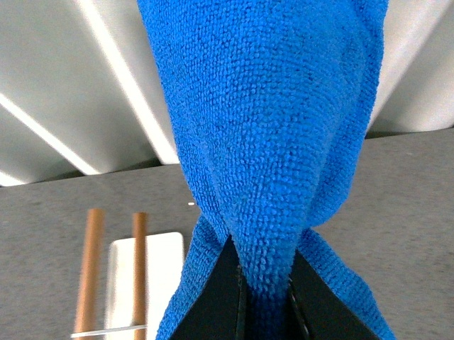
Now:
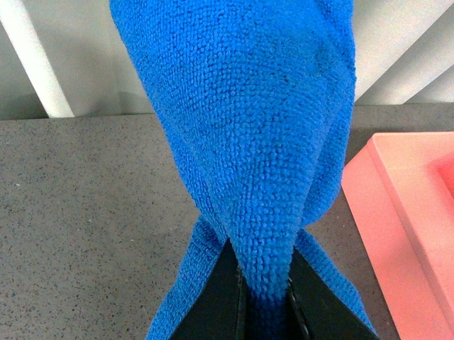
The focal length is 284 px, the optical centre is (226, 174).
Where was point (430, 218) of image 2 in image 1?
out of view
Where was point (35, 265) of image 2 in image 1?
hidden
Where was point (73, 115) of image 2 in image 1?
hidden
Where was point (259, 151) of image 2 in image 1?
moved
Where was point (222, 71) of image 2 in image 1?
moved
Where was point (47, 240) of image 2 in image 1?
hidden
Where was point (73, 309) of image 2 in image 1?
hidden
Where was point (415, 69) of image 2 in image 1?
out of view
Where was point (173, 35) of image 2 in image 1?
moved
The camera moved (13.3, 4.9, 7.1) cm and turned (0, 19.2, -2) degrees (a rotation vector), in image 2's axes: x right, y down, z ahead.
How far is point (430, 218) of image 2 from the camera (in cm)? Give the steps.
Same point in image 1: out of view, so can't triangulate
Estimated depth ≈ 47.3 cm
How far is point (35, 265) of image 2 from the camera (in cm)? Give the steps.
Same point in image 1: hidden, so can't triangulate
Estimated depth ≈ 31.3 cm
